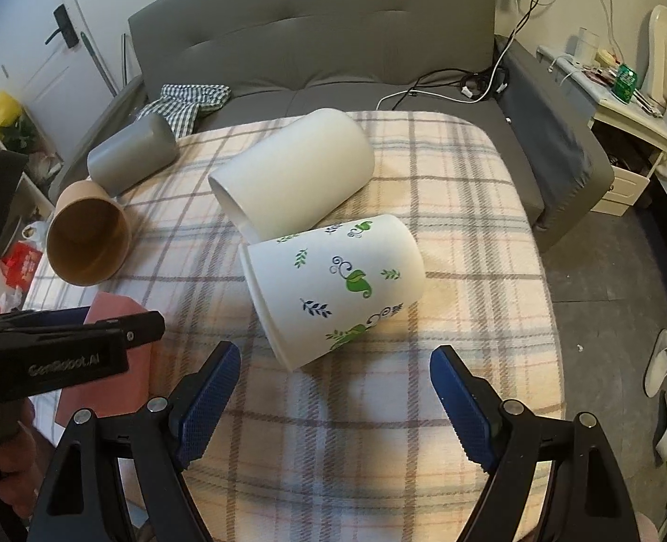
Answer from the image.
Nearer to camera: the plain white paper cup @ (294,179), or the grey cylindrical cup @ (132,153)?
the plain white paper cup
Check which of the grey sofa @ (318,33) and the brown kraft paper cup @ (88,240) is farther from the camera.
the grey sofa
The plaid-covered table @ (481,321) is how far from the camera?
16.2 cm
